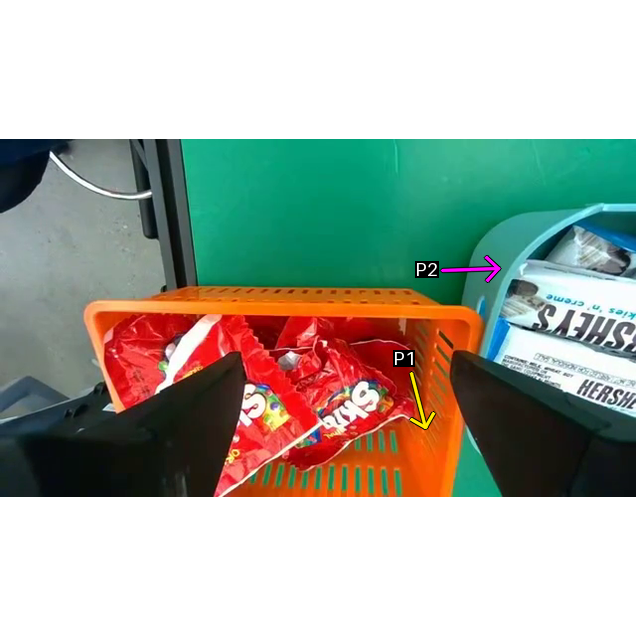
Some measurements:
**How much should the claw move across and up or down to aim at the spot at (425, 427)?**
Right: 4.3 cm; down: 5.0 cm

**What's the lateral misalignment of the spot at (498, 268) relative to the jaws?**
Right: 5.1 cm

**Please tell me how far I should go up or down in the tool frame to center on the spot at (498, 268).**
Up: 3.3 cm

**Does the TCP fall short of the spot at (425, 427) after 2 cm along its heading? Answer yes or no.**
Yes

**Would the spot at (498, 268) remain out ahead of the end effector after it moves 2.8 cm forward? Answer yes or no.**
No

